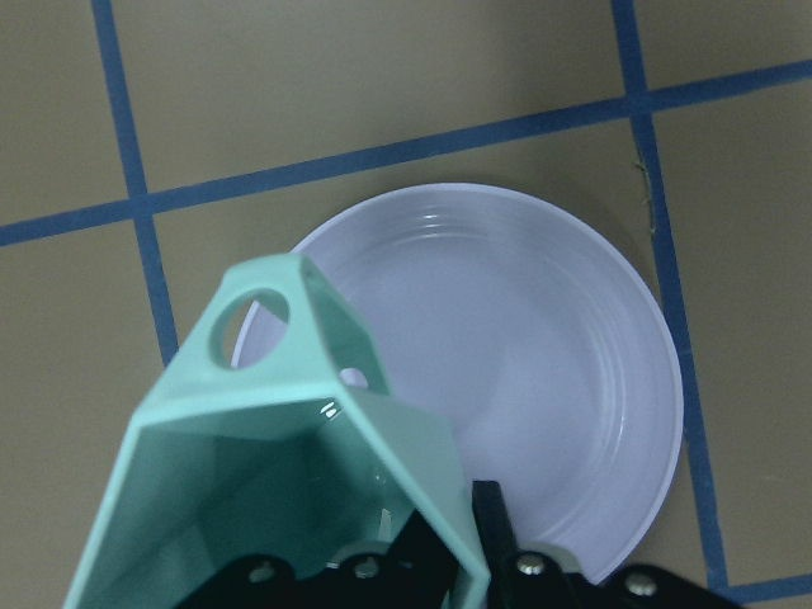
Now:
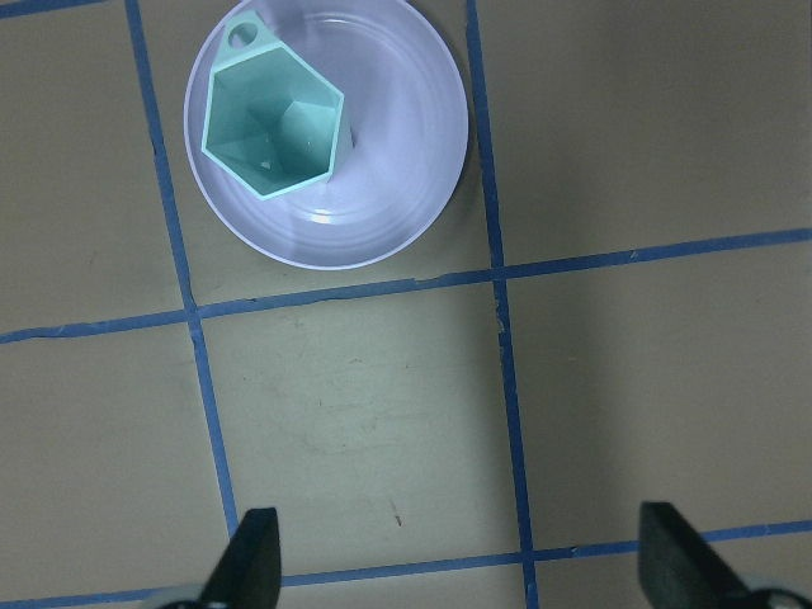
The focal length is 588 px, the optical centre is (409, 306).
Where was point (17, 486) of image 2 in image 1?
out of view
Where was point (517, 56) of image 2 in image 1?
[737, 272]
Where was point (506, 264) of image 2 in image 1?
[736, 584]
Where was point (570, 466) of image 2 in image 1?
out of view
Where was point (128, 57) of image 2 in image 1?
[140, 304]
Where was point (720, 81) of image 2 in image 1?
out of view
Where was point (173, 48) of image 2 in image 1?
[206, 288]
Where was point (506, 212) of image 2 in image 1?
[733, 505]
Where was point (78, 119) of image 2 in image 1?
[67, 396]
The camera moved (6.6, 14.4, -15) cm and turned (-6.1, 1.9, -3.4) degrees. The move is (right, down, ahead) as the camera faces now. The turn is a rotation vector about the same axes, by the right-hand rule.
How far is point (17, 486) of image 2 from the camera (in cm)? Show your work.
In image 1: out of view, so can't triangulate
Depth by eye ≈ 49.4 cm
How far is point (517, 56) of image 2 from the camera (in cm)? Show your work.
In image 1: (737, 272)
Lens distortion: small
With the camera's turn undone = (737, 272) rotated by (6.1, -1.9, 3.4) degrees = (718, 229)
Shift in x = 718 - 517 = 201 px
Pixels from centre = 718 - 409 = 309 px
Depth = (focal length · move right - pixels from centre · move ahead) / shift = (588 · 6.6 - 309 · (-15)) / 201 = (3880.8 - (-4635)) / 201 = 8515.8 / 201 = 42.4 cm
